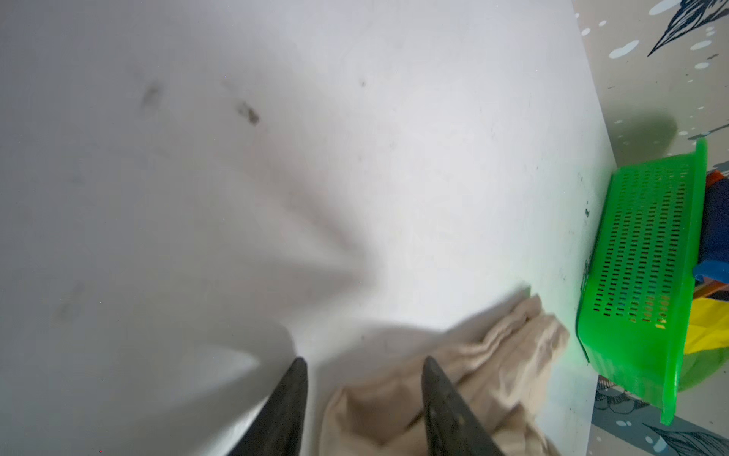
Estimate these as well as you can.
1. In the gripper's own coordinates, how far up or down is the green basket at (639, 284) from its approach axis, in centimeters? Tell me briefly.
It's 13.5 centimeters down.
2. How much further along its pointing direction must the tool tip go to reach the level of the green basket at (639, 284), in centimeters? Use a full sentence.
The axial distance from the jaws to the green basket at (639, 284) is 20.6 centimeters.
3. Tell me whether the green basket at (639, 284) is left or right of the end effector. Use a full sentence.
To grasp the green basket at (639, 284), the jaws have to slide right.
